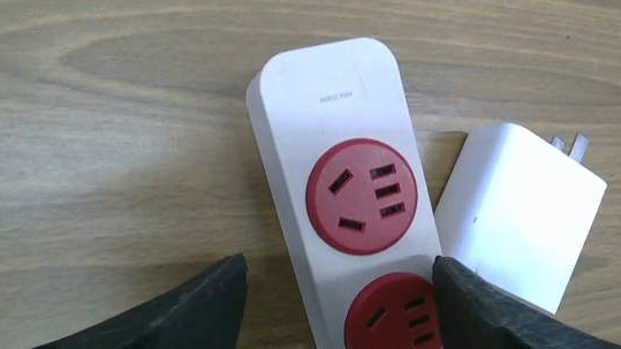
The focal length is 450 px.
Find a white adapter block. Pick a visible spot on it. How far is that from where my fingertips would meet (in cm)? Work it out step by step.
Where the fingertips would meet: at (339, 265), depth ≈ 14.9 cm
White adapter block: at (519, 204), depth ≈ 16.1 cm
Forward = object depth − fingertip depth = 16.1 − 14.9 = 1.2 cm
Right of the fingertips ≈ 6.4 cm
Down from the fingertips ≈ -2.0 cm
Distance = √(forward² + right² + down²) = √(1.2² + 6.4² + (-2.0)²) = 6.8 cm
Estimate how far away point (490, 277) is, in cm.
15.8
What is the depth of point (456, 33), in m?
0.181
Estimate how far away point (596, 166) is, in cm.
21.0
